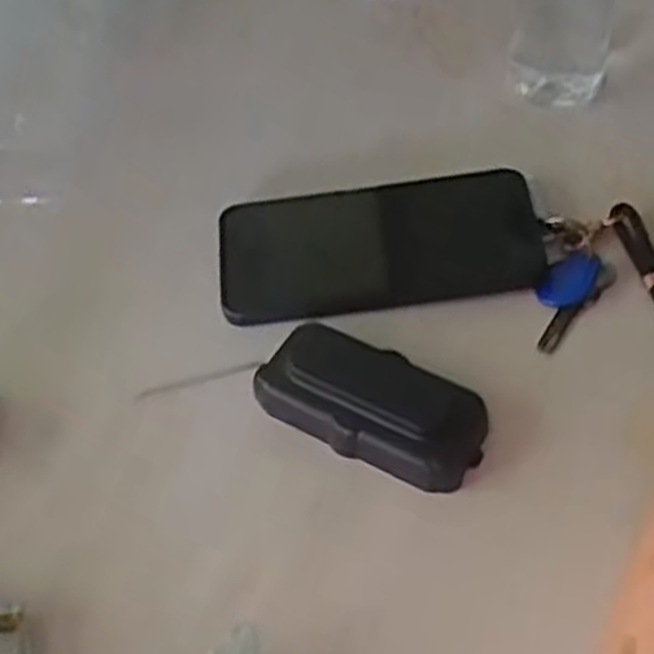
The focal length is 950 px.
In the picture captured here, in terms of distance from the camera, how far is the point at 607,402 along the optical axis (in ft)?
1.441

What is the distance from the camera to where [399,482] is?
424 mm

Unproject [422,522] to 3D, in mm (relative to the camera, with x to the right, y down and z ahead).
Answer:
(42, 85, 408)

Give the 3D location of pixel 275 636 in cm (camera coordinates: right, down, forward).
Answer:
(-2.1, 12.7, 38.5)

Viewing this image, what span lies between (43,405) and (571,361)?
259mm

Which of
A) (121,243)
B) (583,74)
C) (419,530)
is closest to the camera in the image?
(419,530)

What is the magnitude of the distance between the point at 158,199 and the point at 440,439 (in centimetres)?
20.2

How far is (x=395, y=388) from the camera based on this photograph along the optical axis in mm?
429

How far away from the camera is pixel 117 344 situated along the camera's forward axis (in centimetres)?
47.8

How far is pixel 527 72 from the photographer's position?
1.939 feet

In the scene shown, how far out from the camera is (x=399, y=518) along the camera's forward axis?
0.411 metres

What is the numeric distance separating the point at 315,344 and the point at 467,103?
0.217 m

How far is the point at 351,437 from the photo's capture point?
0.425m

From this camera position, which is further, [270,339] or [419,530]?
[270,339]

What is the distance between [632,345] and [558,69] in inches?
8.26

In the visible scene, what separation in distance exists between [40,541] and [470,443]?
7.76 inches

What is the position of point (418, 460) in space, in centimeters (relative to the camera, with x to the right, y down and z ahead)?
(4.0, 5.9, 41.4)

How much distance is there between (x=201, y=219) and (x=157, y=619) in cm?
21.7

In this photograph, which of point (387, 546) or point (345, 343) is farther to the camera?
point (345, 343)

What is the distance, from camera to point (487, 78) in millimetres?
585

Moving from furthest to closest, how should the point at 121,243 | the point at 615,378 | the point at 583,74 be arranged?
the point at 583,74
the point at 121,243
the point at 615,378

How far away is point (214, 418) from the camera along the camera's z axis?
1.500ft

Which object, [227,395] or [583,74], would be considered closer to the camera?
[227,395]
